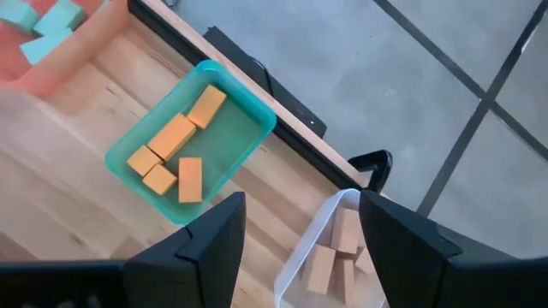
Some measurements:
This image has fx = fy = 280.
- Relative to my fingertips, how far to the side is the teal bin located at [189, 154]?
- 14.1 centimeters to the left
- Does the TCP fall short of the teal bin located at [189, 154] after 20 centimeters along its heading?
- yes
